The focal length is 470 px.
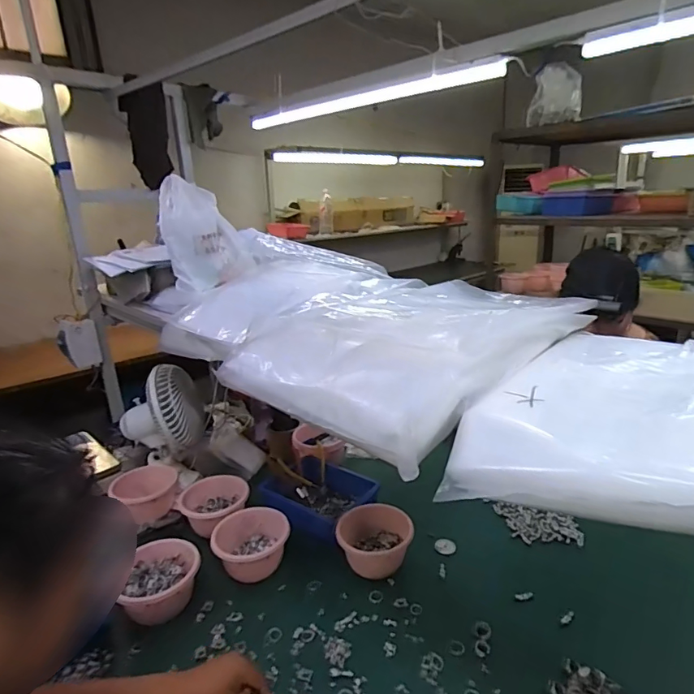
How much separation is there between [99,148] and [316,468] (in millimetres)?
2244

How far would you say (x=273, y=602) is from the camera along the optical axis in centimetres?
86.2

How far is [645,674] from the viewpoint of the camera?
68.1 centimetres

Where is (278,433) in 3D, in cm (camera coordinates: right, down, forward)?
(-18.9, 24.3, 132.2)

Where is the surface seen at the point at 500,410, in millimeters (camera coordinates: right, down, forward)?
(167, 69, 504)

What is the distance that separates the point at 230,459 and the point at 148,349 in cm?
112.4

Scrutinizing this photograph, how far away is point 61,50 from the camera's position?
2.273 metres

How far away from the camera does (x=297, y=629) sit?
80.3 cm

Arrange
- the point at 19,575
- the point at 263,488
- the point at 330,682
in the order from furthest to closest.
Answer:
the point at 263,488 > the point at 330,682 > the point at 19,575

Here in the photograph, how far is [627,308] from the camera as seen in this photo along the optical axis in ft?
3.536

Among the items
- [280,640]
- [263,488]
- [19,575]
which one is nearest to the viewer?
[19,575]

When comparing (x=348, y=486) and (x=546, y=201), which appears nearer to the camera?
(x=348, y=486)

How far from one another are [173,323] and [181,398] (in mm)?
241

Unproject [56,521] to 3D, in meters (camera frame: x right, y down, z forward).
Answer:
(-0.243, 0.146, 0.403)

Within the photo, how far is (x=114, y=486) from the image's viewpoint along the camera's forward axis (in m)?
1.101

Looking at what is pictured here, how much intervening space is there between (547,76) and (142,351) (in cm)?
205.1

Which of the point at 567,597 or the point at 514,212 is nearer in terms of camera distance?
the point at 567,597

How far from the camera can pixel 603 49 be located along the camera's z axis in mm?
799

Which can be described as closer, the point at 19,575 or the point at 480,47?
the point at 19,575

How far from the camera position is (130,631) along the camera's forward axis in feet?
2.604

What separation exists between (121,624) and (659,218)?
77.28 inches

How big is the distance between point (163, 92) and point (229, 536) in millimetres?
1146

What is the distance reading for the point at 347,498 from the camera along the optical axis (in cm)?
111.0
